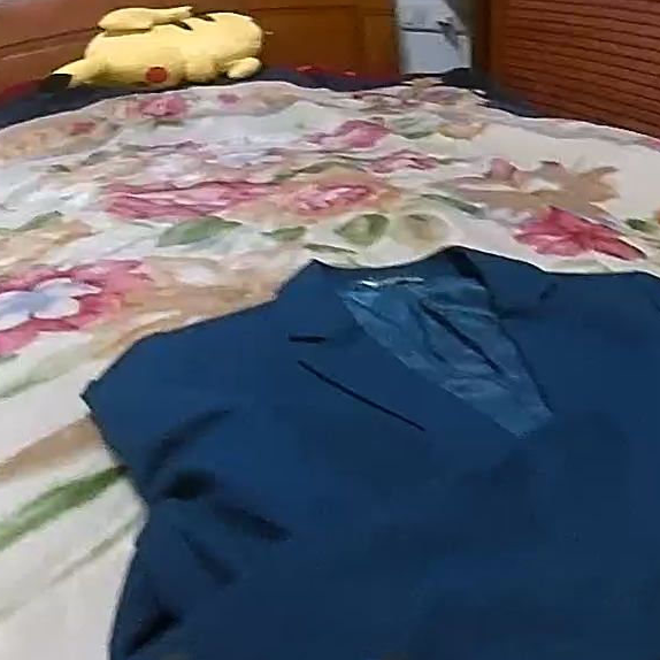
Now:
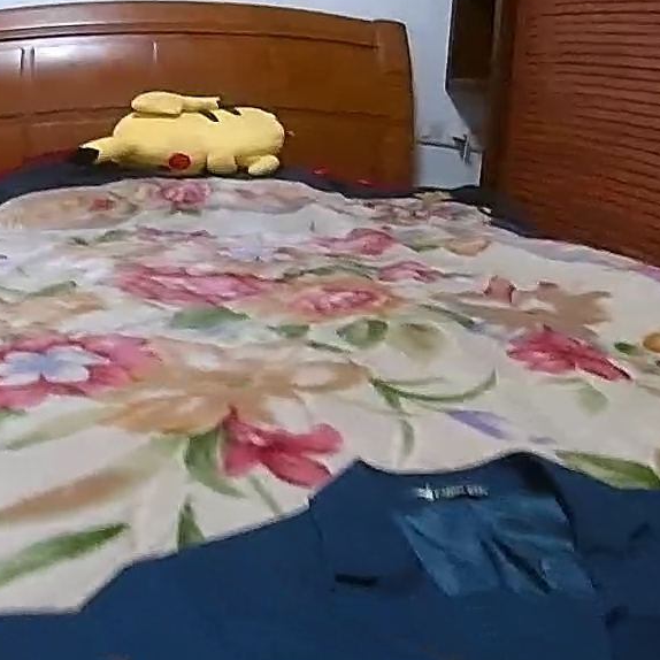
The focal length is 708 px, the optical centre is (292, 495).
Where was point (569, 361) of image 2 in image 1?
[580, 242]
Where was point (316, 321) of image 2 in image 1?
[313, 221]
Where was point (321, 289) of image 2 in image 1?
[315, 187]
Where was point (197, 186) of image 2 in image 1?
[177, 97]
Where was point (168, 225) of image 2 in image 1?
[152, 140]
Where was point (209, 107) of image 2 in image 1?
[181, 17]
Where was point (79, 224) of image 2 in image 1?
[60, 151]
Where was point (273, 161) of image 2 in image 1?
[253, 63]
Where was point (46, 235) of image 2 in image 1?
[27, 166]
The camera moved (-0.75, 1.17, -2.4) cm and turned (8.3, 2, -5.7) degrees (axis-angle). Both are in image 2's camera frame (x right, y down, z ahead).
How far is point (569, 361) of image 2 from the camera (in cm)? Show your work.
Match in image 1: (580, 242)
Lens distortion: too large to triangulate
Estimated depth: about 69.4 cm
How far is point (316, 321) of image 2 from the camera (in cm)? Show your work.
Match in image 1: (313, 221)
Lens distortion: too large to triangulate
Estimated depth: about 77.0 cm
